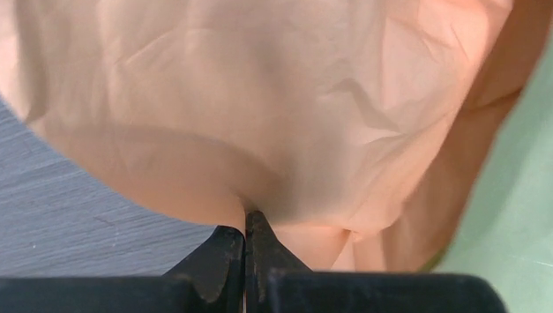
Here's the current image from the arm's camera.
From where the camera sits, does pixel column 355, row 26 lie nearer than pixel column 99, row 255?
yes
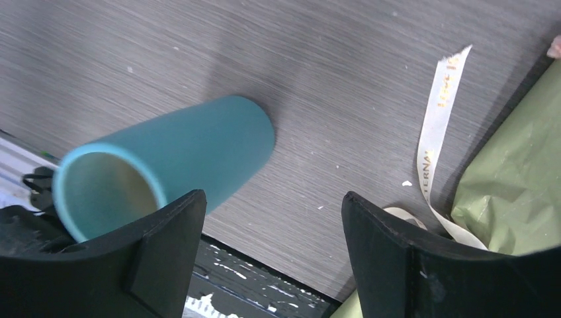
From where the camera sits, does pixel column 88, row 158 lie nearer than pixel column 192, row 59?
yes
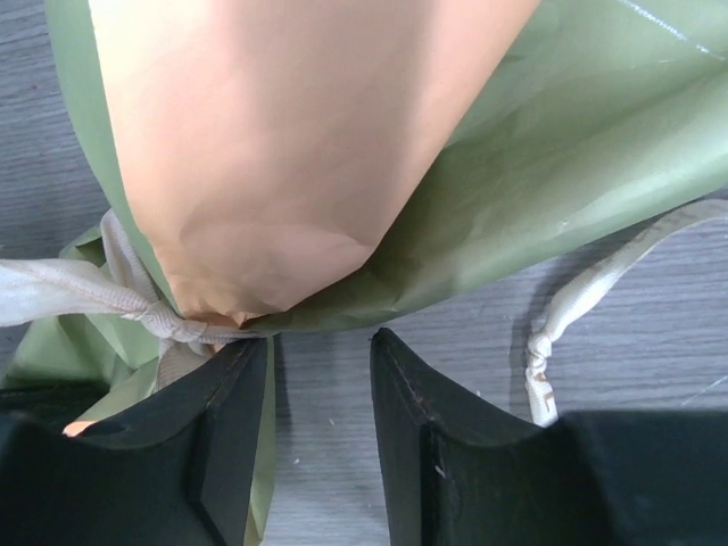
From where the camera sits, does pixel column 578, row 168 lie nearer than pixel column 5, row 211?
yes
